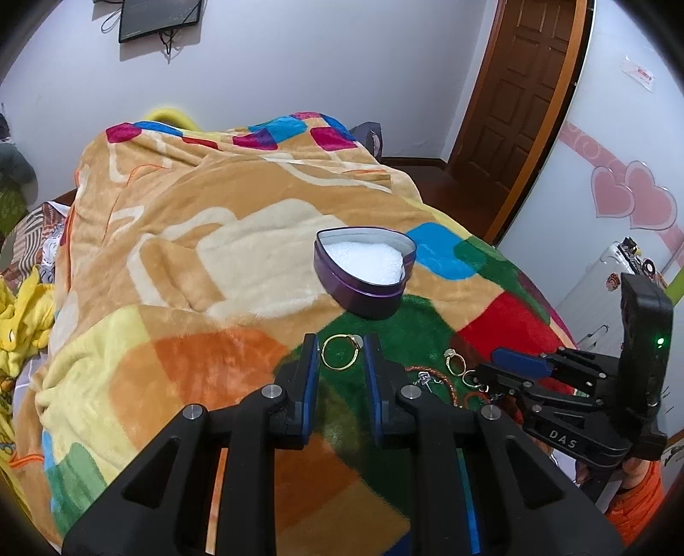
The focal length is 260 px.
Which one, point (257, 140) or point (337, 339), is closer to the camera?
point (337, 339)

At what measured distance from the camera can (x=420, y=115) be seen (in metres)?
1.628

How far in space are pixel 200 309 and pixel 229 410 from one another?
159 millimetres

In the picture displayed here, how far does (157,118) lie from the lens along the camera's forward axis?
0.874 m

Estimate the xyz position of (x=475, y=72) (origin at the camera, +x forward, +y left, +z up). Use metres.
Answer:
(1.370, -1.022, 1.558)

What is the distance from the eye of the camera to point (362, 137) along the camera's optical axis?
4.410 feet

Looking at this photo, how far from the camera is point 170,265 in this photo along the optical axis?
0.224 meters

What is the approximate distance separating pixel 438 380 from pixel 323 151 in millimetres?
629

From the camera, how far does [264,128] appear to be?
0.657 metres

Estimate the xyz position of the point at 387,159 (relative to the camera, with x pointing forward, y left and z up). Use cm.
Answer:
(183.6, -34.3, 87.7)

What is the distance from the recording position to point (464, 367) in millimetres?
196

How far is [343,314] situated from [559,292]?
3.873 feet

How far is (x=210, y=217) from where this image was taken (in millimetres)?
278

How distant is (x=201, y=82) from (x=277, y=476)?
1.462m

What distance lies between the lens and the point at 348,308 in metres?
0.223

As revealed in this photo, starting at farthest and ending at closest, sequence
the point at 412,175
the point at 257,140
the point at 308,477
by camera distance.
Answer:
the point at 412,175
the point at 257,140
the point at 308,477

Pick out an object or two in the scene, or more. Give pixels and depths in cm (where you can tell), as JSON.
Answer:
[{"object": "patchwork fleece blanket", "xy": [193, 265], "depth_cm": 23.1}, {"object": "open purple heart-shaped tin", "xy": [364, 272], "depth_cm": 22.8}, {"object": "thin gold ring", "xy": [340, 351]}]

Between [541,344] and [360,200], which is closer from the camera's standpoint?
[541,344]
